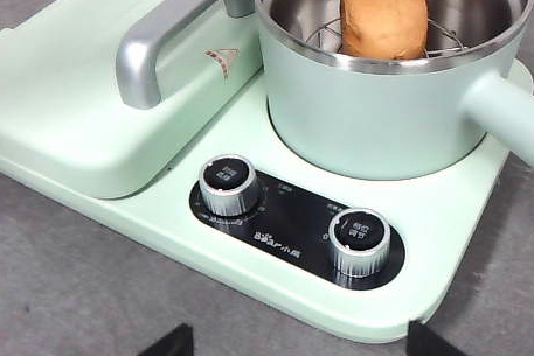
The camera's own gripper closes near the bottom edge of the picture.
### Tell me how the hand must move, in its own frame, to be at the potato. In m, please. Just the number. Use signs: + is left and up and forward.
-0.050, 0.076, 0.223

